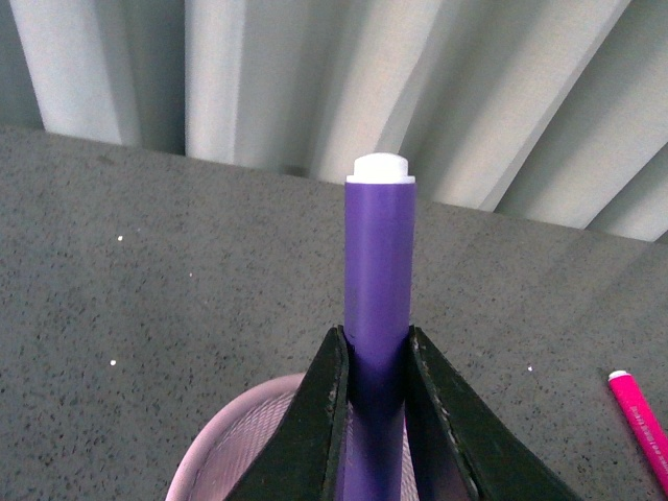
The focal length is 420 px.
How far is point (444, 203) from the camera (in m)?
0.453
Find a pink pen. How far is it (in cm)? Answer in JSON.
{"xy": [645, 427], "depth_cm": 29.1}
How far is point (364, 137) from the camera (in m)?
0.373
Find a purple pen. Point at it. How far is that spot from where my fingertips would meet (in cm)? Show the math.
Where the fingertips would meet: at (370, 344), depth: about 10.2 cm
Purple pen: at (381, 187), depth: about 8.4 cm
Ahead = object depth - fingertip depth = 8.4 - 10.2 = -1.8 cm
Right of the fingertips: about 0.1 cm
Down from the fingertips: about -3.5 cm
Straight-line distance = sqrt(ahead^2 + right^2 + down^2) = sqrt((-1.8)^2 + 0.1^2 + (-3.5)^2) = 3.9 cm
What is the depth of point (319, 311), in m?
0.293
